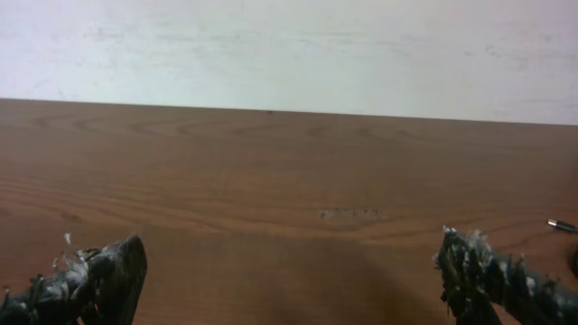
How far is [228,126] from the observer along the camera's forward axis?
54.2 centimetres

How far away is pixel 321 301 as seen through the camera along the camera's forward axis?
0.850 feet

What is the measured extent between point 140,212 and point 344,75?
1.383ft

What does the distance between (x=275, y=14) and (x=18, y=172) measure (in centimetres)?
46.7

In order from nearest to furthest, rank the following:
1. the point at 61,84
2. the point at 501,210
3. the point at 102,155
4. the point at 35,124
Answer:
the point at 501,210
the point at 102,155
the point at 35,124
the point at 61,84

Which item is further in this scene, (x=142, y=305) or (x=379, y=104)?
(x=379, y=104)

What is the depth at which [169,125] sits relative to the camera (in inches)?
21.45

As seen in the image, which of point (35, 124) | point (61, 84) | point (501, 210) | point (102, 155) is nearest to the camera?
point (501, 210)

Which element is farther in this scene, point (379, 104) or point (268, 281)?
point (379, 104)

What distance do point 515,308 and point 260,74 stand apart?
0.55 m

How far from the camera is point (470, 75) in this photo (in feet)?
1.81

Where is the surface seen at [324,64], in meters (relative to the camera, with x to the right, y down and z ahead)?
(0.072, -0.183, 0.553)

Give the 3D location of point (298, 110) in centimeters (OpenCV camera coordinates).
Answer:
(2.5, -10.3, 60.0)

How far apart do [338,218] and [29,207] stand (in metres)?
0.38

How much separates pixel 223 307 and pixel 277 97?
422mm

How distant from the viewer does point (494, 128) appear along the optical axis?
56.0 cm

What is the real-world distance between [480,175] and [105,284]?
48.5cm

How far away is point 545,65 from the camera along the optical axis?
0.54 metres

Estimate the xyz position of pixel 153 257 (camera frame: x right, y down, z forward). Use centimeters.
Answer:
(-13.5, 9.8, 29.6)

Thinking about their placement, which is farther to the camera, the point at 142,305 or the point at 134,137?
the point at 134,137

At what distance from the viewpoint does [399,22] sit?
0.52m

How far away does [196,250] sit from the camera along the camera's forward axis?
12.00 inches

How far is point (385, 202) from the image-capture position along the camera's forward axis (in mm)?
373
